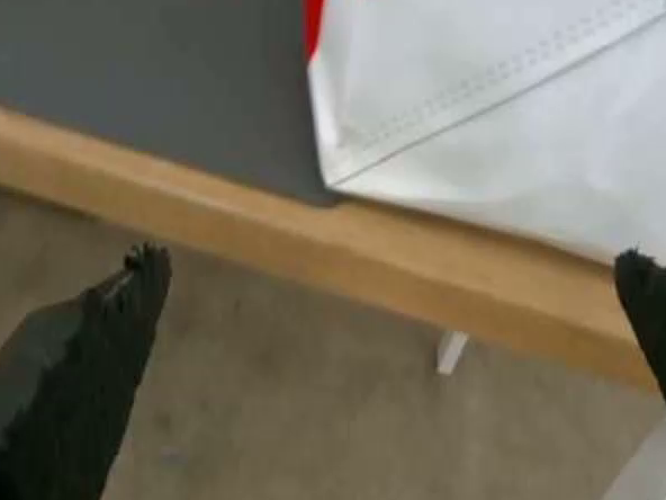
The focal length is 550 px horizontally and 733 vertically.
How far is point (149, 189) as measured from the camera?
0.233m

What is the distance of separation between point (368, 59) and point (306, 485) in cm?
86.5

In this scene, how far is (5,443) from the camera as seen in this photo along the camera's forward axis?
0.228ft

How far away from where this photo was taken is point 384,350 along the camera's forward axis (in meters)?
1.201

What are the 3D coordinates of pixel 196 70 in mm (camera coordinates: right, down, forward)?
(-67, -66, 274)

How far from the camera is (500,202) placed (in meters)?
0.232

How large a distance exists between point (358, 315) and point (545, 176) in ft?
3.364

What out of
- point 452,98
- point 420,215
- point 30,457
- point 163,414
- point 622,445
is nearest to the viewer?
point 30,457

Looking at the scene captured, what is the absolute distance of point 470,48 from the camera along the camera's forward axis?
0.657 feet

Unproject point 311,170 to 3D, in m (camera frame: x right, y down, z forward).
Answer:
(-0.010, -0.027, 0.252)

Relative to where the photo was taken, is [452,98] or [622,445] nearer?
[452,98]

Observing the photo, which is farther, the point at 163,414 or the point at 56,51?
the point at 163,414

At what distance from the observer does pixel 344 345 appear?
3.895ft

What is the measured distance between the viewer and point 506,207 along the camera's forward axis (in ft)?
0.763

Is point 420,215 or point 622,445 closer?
point 420,215

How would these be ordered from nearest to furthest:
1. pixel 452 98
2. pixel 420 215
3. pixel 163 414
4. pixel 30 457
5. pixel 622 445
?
1. pixel 30 457
2. pixel 452 98
3. pixel 420 215
4. pixel 163 414
5. pixel 622 445

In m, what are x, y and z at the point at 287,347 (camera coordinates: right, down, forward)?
(-0.094, 0.155, 1.153)

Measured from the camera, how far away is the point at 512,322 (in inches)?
9.61

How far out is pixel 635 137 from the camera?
209 mm

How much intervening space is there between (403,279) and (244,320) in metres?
0.963

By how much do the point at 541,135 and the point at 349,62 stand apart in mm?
78

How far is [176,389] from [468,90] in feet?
3.077

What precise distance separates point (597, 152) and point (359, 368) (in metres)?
0.971
